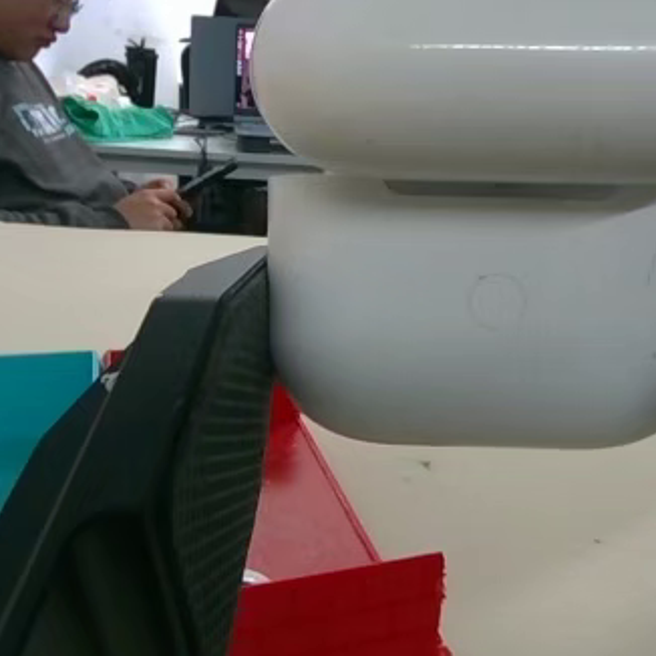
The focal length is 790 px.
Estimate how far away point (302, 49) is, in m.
0.076
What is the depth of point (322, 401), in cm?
8.9
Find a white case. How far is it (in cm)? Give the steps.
Position in the image: (498, 206)
Opposite edges: (486, 445), (493, 192)
Size in the image = √((493 - 486)² + (445 - 192)²) = 253 px
Actual size ≈ 2.8 cm
Distance from the camera = focal length · actual size / size in the image = 790 · 2.8 / 253 = 8.7 cm
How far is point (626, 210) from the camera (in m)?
0.083
